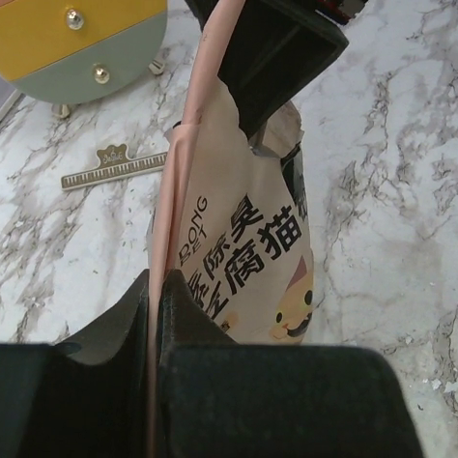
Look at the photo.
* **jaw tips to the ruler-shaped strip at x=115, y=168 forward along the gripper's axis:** 28.5 cm.
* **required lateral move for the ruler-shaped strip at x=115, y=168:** Left.
